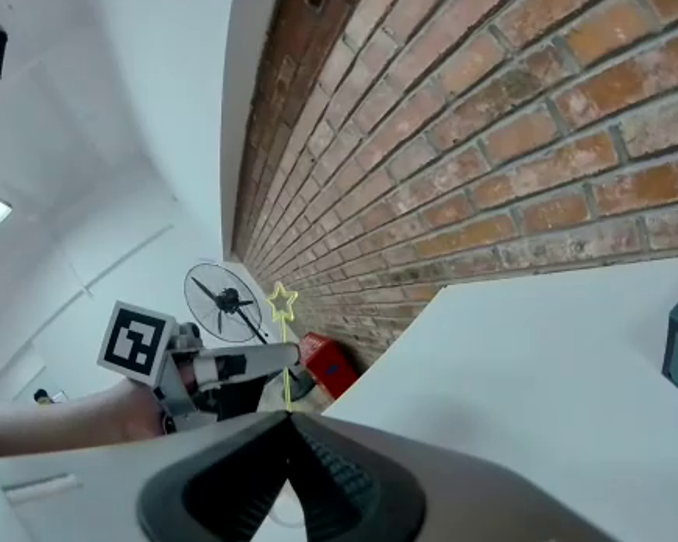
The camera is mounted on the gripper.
Between point <151, 122> and point <89, 259>, the one closer to the camera is point <151, 122>.
In this image, the depth of point <323, 393> is roughly 172 cm.
Judging by eye, point <349, 404> is 36 cm from the camera.
Measured from the camera, the closer of point <309, 301> and point <119, 335> is point <119, 335>.
The distance from the camera to point <482, 379> is 26 cm.
The actual distance between point <482, 379> and point <309, 301> is close to 117 cm.
Between point <119, 335> and point <89, 259>, the distance is 294 cm.
